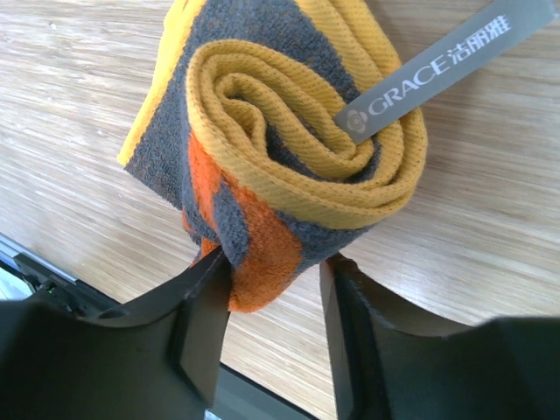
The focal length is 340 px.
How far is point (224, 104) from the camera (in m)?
0.10
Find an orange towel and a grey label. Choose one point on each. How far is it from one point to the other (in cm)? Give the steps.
Orange towel: pixel (254, 114), depth ≈ 9.8 cm
Grey label: pixel (428, 65), depth ≈ 9.1 cm
Offset in the image plane ≈ 4.8 cm
Depth offset = 9.8 − 9.1 = 0.7 cm
Straight-line distance = √(offset in the image plane² + depth offset²) = √(4.8² + 0.7²) = 4.9 cm
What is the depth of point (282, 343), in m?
0.24
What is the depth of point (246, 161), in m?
0.09
